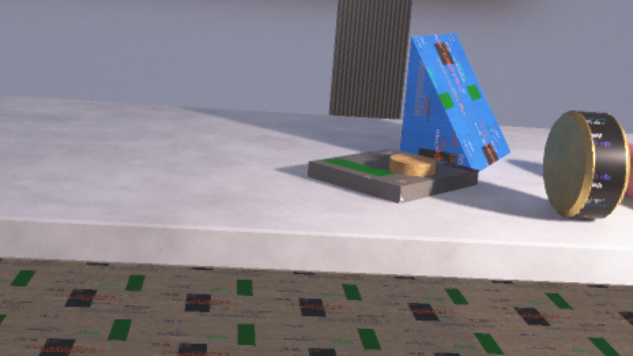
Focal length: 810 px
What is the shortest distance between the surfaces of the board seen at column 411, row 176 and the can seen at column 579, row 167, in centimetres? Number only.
6.6
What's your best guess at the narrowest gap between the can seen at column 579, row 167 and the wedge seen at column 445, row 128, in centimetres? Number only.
9.8
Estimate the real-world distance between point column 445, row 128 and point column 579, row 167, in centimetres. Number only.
18.3
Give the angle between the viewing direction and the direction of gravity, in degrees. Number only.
76
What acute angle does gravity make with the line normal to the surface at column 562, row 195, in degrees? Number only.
90
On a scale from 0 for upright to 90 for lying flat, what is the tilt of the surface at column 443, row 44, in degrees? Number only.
32
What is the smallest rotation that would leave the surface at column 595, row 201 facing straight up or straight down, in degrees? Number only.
62
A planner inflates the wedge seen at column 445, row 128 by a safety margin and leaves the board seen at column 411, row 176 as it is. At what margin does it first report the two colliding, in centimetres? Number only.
1.2
